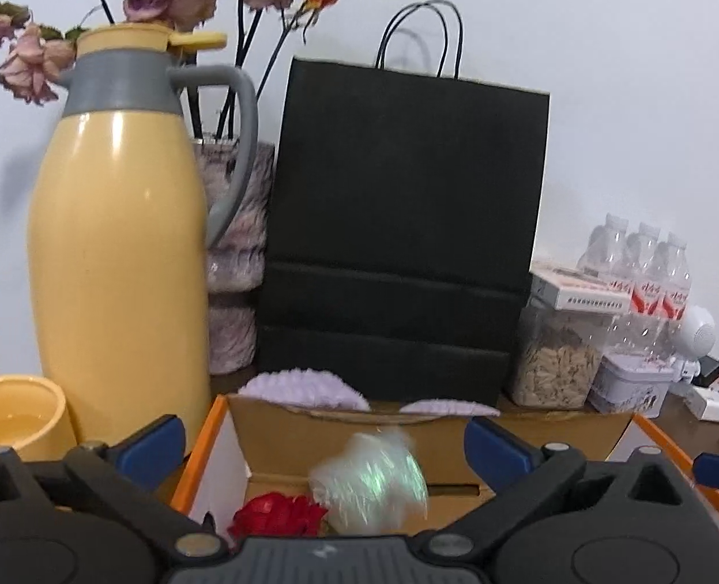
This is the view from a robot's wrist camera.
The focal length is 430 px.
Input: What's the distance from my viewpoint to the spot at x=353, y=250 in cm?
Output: Approx. 39.8cm.
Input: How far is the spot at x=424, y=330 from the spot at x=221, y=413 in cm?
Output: Approx. 22.9cm.
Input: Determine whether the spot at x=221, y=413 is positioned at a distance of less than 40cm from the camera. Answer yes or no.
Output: Yes.
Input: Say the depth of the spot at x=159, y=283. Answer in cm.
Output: Approx. 25.0cm.
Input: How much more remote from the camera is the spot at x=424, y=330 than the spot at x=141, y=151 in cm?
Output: Approx. 18.3cm.
